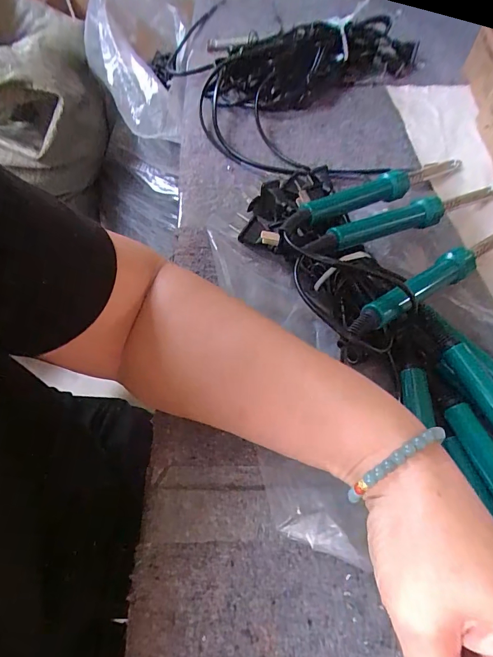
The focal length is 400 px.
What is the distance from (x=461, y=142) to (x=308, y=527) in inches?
16.27

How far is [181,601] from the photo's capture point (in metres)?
0.22

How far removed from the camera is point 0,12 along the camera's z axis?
667mm

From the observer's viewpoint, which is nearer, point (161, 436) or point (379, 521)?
point (379, 521)

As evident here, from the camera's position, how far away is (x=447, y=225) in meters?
0.34

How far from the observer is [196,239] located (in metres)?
0.36

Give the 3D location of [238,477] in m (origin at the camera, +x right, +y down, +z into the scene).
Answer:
(-0.005, 0.098, 0.260)

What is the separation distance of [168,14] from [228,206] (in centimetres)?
50.5

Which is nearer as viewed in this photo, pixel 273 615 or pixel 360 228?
pixel 273 615

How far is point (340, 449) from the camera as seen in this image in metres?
0.19

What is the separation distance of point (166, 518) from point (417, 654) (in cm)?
15.0

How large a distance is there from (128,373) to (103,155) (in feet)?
1.97

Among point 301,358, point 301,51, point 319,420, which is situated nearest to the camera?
point 319,420

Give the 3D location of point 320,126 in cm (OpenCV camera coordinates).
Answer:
(8.0, -21.9, 42.7)

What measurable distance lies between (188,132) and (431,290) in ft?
1.02

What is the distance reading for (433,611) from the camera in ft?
0.47

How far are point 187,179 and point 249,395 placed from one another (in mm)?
269

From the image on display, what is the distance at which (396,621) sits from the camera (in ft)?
0.49

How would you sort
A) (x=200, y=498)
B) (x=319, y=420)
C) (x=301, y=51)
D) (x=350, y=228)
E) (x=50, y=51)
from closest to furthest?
(x=319, y=420)
(x=200, y=498)
(x=350, y=228)
(x=301, y=51)
(x=50, y=51)

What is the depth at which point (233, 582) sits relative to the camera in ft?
0.76

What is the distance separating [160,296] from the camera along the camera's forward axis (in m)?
0.24

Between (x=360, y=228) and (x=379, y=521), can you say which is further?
(x=360, y=228)

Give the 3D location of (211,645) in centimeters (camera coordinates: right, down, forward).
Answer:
(-1.9, 17.3, 21.6)
